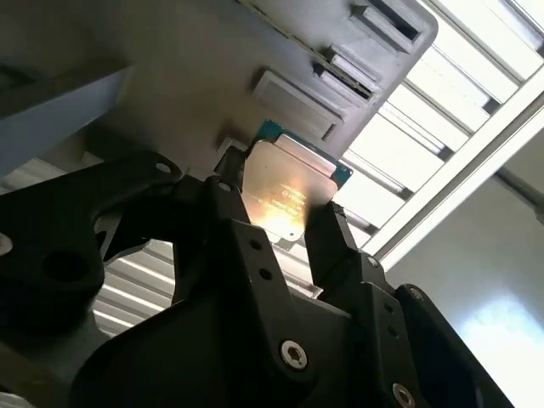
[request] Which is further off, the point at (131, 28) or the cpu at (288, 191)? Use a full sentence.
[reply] Measured from the camera, the farther of the point at (131, 28) and the cpu at (288, 191) is the point at (131, 28).
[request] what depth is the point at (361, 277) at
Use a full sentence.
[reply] Relative to the camera, the point at (361, 277) sits at a depth of 0.107 meters.
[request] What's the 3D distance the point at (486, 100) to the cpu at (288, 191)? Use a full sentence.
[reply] From the point at (486, 100) to the cpu at (288, 191) it is 0.168 meters.
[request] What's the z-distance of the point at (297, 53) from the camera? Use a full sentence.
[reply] Along the camera's viewing axis, the point at (297, 53) is 0.199 meters out.
